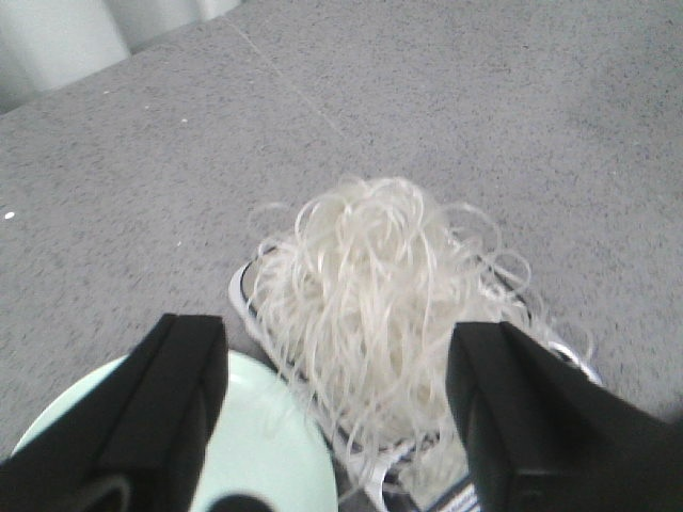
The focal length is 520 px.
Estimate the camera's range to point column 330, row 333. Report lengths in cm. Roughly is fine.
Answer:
29
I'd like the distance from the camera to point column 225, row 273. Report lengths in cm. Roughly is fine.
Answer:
37
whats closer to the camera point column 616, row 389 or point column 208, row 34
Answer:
point column 616, row 389
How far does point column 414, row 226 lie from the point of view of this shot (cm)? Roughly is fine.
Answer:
27
